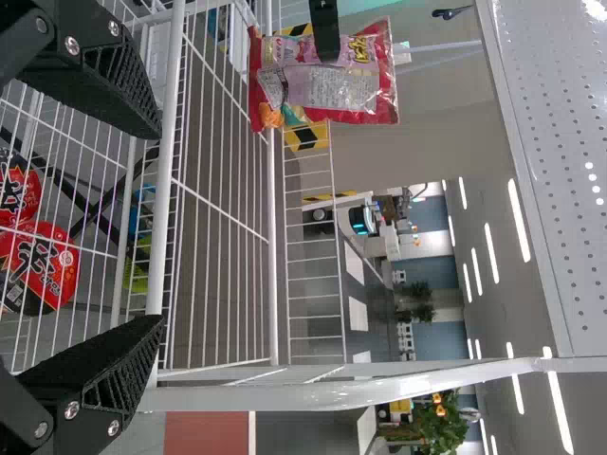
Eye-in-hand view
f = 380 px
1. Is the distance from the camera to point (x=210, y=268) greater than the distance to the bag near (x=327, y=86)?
no
